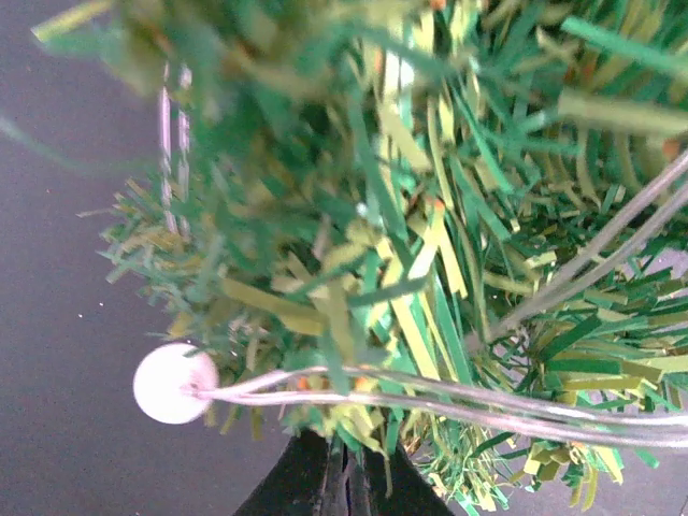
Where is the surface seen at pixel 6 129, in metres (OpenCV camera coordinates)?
(-0.295, -0.115, 0.363)

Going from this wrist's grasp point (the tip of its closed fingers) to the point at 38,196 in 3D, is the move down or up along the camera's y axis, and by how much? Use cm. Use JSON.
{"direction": "up", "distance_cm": 8.8}

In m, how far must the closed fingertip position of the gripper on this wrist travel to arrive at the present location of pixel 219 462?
0.26

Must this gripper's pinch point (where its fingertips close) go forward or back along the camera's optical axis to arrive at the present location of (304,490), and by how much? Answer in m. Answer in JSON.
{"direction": "back", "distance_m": 0.042}

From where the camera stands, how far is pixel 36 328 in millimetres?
340

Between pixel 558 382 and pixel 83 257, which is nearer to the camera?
pixel 558 382

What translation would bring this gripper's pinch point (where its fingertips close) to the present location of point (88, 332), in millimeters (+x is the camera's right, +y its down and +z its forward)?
(-205, 24, 237)

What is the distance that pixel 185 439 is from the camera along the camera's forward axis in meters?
0.31

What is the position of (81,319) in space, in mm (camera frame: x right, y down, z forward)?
(-212, 47, 335)

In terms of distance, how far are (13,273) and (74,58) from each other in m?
0.19

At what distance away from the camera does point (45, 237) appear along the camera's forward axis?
0.35 m

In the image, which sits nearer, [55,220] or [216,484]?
[216,484]

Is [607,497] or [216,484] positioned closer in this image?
[607,497]

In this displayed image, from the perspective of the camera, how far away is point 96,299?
33.4cm

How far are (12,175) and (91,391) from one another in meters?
0.20

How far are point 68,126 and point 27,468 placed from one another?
0.916 ft

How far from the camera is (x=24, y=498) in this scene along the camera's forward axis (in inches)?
12.87

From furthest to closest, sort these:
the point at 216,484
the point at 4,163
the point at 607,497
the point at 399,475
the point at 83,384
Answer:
the point at 4,163 → the point at 83,384 → the point at 216,484 → the point at 607,497 → the point at 399,475

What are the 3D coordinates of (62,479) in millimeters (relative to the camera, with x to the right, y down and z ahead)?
(-219, 169, 323)

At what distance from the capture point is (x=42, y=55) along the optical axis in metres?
0.36

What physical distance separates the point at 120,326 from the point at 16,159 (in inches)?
7.00

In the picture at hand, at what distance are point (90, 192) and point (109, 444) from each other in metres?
0.20

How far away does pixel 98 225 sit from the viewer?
0.34 meters

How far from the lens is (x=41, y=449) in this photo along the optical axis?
32.9cm

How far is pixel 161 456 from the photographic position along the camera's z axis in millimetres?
312

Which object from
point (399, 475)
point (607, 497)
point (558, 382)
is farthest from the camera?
point (607, 497)

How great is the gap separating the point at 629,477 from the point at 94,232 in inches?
16.62
